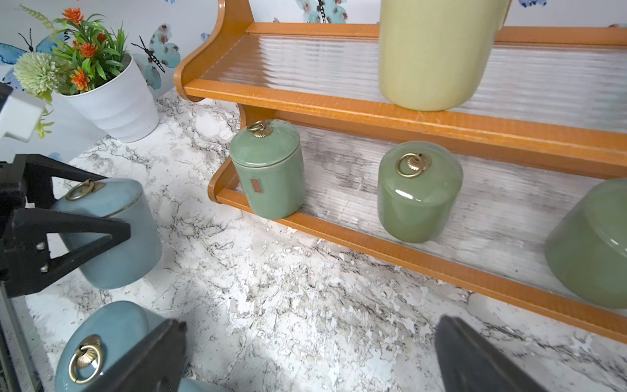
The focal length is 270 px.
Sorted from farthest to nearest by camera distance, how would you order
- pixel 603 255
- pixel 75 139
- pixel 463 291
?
pixel 75 139
pixel 463 291
pixel 603 255

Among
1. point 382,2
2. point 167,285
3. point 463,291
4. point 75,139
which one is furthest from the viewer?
point 75,139

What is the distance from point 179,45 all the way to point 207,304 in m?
0.621

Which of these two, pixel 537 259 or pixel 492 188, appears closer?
pixel 537 259

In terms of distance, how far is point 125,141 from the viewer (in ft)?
1.632

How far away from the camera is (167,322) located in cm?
9.1

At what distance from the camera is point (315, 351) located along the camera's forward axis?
0.267 metres

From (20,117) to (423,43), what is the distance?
28.2 cm

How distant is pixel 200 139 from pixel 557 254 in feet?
1.643

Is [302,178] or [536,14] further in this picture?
[536,14]

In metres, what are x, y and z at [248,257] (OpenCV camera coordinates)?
(-0.081, 0.071, 0.332)

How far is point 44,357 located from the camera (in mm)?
302

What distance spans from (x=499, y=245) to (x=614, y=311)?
9.0 cm

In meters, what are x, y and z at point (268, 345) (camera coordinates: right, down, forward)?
(-0.046, 0.141, 0.275)

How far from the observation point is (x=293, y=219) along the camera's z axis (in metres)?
0.327

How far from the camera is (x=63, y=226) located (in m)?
0.208

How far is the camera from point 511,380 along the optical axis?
68mm

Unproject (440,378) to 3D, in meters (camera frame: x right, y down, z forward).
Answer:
(0.110, 0.147, 0.244)

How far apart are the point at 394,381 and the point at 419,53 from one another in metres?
0.250

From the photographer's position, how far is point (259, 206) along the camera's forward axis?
31.2cm

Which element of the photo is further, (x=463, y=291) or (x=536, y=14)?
(x=536, y=14)

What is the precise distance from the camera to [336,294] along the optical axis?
294mm

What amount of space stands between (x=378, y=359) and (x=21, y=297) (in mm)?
458
